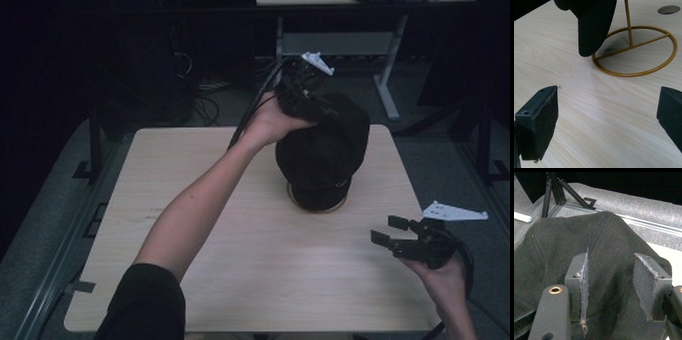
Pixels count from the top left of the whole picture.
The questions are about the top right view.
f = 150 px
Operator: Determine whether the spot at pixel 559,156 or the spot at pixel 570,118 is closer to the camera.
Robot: The spot at pixel 559,156.
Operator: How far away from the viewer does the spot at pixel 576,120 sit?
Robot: Approximately 0.217 m.
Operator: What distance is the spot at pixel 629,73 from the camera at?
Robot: Approximately 0.249 m.
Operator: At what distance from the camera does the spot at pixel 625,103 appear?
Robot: Approximately 0.217 m.
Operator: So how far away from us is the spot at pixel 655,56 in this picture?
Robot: Approximately 0.268 m.
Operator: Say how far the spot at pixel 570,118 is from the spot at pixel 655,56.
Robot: Approximately 0.177 m.
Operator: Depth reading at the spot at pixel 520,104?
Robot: Approximately 0.266 m.
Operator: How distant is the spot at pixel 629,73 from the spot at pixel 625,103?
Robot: Approximately 0.056 m.
